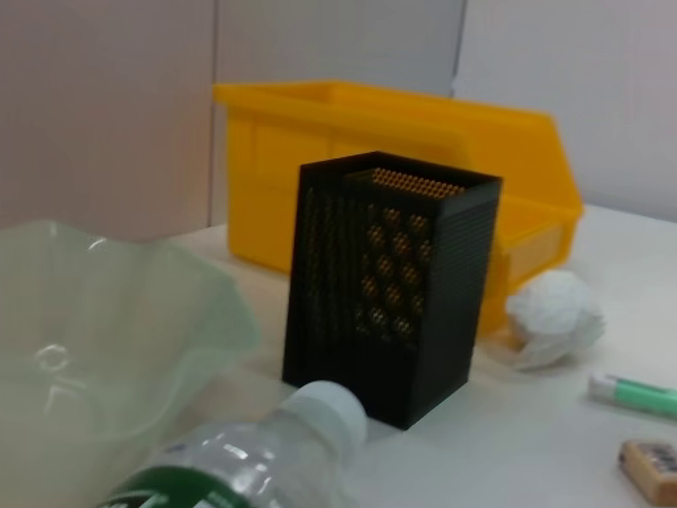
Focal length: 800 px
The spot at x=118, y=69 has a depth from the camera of 53.4 centimeters.
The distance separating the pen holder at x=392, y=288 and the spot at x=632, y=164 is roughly 59.3 centimeters.
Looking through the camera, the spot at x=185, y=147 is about 60.0 centimeters away.
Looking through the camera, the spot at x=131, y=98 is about 54.8 centimeters away.
